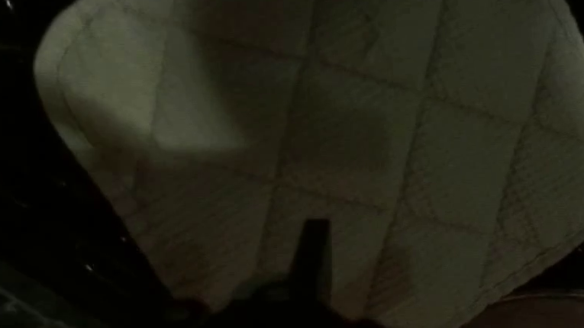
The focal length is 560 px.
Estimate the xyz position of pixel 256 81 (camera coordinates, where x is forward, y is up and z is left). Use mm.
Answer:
(228, 33, 14)

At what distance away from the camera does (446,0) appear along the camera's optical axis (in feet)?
0.711

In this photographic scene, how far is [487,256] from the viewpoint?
0.784 ft

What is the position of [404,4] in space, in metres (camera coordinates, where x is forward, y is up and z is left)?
(0.218, 0.062, -0.044)

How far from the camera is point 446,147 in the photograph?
0.229m

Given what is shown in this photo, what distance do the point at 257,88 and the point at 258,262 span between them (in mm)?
75

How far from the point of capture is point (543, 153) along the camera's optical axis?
0.231 meters

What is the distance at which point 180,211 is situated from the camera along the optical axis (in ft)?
0.786

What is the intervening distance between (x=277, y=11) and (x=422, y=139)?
77 millimetres

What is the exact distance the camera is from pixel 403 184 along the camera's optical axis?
23.4 cm

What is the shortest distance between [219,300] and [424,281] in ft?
0.294

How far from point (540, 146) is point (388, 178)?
68 mm

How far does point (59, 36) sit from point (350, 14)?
107mm

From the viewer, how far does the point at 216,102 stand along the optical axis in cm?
23.1

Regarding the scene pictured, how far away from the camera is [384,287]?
246 mm

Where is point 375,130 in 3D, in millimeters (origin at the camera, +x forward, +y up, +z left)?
(229, 14, -35)

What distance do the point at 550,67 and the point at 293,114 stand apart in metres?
0.109

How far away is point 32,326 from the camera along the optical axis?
0.484m
